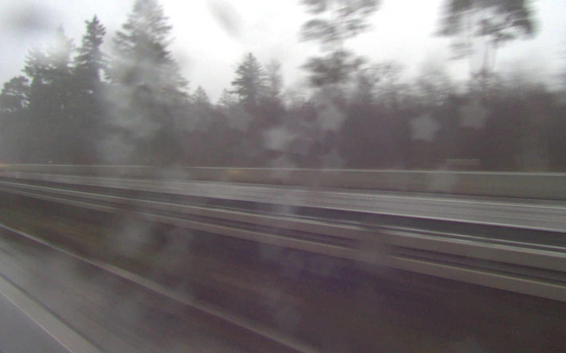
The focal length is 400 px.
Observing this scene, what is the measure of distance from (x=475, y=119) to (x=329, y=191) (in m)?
29.5

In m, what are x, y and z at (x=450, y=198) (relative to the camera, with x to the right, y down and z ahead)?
(1.38, 0.17, 3.22)

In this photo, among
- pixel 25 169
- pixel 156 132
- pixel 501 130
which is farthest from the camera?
pixel 156 132

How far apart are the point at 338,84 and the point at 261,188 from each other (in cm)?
3426

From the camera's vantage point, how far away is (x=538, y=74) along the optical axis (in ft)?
75.5

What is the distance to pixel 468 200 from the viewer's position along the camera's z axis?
3128mm

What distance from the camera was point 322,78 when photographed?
3643 centimetres

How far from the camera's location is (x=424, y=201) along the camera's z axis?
344 cm

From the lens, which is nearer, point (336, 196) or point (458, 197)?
point (458, 197)

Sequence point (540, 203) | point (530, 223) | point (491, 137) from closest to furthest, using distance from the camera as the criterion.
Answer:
point (540, 203) → point (530, 223) → point (491, 137)

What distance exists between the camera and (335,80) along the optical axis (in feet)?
114

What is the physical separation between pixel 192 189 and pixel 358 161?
2966 mm

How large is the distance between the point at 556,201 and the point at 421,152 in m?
1.07

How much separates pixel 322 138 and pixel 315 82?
108ft

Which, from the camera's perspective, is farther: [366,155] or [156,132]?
[156,132]

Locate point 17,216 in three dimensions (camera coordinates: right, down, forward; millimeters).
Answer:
(-6036, 862, 9605)

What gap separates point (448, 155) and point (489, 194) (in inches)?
17.3

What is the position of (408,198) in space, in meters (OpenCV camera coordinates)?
(1.15, 0.20, 3.63)

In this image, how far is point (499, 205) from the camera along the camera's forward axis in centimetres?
296

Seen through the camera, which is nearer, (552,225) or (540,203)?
(540,203)

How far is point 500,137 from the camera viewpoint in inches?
1082

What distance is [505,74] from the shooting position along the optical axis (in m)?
33.9

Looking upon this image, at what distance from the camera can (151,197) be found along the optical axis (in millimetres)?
7553
